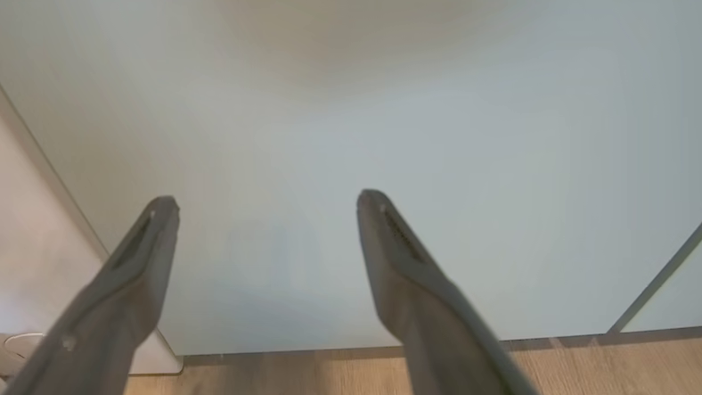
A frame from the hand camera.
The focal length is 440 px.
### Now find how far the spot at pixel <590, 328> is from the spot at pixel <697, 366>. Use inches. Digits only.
6.8

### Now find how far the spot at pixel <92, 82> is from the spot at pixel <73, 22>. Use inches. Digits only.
1.2

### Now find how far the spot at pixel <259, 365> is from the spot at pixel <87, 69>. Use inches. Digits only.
16.3

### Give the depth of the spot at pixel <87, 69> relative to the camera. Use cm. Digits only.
17.8

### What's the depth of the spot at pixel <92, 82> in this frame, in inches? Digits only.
7.2

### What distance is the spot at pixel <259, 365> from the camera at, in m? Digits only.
0.508

